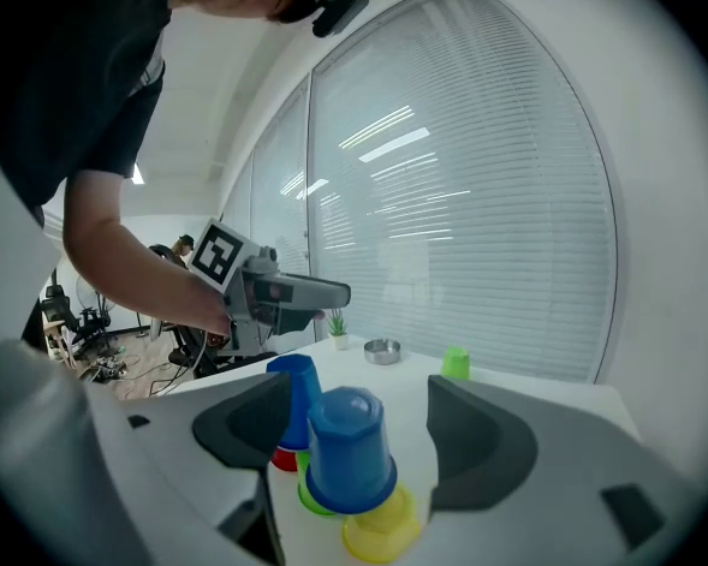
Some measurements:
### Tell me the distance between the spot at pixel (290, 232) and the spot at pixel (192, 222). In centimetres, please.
I get 410.3 cm.

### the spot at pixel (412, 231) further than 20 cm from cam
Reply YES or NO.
YES

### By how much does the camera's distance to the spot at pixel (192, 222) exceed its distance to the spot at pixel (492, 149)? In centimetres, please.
Around 290.7 cm deeper.

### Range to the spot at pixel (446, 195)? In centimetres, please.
Roughly 42.8 cm.

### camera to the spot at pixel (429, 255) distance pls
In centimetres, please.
About 48.3 cm.

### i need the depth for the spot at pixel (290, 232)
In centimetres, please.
It's roughly 99.6 cm from the lens.

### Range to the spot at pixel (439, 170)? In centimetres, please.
Roughly 42.9 cm from the viewpoint.

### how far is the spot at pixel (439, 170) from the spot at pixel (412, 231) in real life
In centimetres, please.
I get 19.0 cm.

